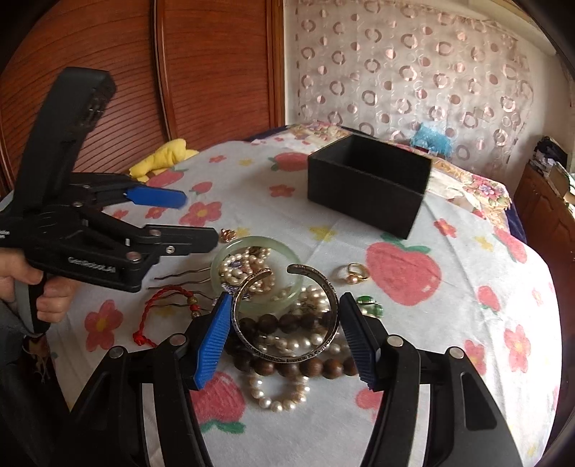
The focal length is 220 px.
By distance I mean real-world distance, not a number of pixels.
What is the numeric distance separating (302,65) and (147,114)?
1.75 metres

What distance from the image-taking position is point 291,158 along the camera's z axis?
1.172 ft

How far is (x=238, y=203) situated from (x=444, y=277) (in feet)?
0.79

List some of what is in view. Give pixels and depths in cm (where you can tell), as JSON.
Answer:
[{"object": "red cord bracelet", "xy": [162, 291]}, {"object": "gold ring", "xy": [358, 273]}, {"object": "silver cuff bracelet", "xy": [288, 356]}, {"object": "open black box", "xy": [370, 187], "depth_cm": 19.8}, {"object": "pale jade bangle", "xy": [223, 259]}]

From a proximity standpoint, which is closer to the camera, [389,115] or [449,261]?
[449,261]

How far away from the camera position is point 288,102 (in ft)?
6.62

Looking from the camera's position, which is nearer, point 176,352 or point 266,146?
point 176,352

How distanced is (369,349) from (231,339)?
3.48 inches

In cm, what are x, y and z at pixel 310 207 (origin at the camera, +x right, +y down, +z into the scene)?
(2.8, -4.0, 25.2)

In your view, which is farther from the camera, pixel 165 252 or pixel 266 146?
pixel 266 146

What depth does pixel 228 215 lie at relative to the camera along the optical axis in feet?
0.81

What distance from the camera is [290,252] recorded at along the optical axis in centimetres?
18.7

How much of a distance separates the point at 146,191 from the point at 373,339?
19.8 cm

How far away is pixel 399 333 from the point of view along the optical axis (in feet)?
0.45

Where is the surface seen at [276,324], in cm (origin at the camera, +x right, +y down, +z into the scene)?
(-0.6, 5.3, 13.6)

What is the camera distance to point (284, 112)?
82.18 inches

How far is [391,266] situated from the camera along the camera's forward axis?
0.606ft

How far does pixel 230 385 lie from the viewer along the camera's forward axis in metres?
0.12
